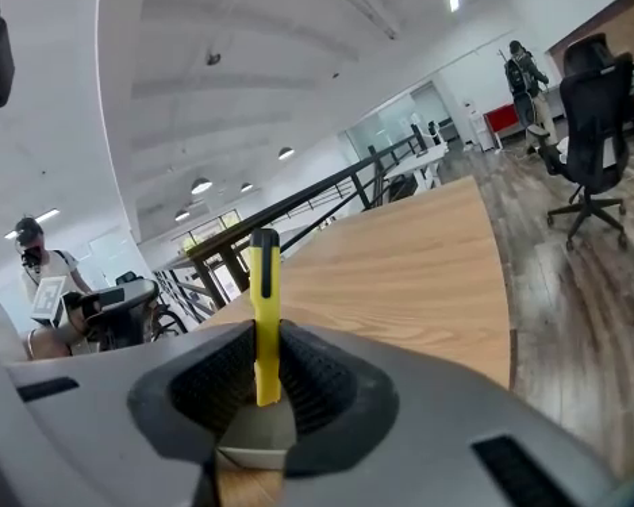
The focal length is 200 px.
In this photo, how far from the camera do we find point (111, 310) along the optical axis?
163 millimetres

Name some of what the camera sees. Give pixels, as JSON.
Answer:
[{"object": "knife", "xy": [265, 304]}]

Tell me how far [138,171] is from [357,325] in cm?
569.8

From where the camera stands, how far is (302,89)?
4.24 meters

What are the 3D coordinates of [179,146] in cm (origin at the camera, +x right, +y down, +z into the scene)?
(-311.8, -244.0, 358.6)

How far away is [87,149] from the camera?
66.30 inches

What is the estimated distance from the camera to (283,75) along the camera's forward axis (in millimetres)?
3251

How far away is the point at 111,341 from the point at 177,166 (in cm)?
586.1

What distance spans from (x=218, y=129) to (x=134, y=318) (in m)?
5.19

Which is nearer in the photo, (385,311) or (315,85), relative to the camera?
(385,311)

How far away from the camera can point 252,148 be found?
585.4 centimetres

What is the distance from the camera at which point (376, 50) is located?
349.6cm

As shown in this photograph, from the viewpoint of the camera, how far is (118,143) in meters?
1.03

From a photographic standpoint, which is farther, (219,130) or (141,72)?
(219,130)

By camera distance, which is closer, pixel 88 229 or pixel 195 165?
pixel 88 229

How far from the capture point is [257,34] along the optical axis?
1872mm

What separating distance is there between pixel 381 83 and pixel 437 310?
5.74 metres

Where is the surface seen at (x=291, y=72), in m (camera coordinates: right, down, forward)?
(-0.343, -3.775, 3.295)
